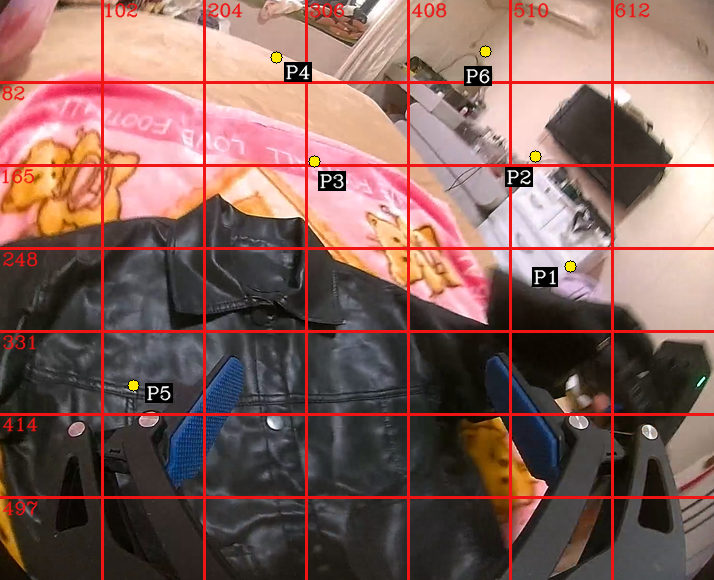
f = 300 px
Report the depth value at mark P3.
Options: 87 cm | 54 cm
54 cm
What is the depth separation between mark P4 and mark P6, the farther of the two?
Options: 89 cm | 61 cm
89 cm
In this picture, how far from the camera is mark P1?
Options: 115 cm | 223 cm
115 cm
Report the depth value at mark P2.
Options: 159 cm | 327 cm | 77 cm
159 cm
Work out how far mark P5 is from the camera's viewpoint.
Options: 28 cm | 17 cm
17 cm
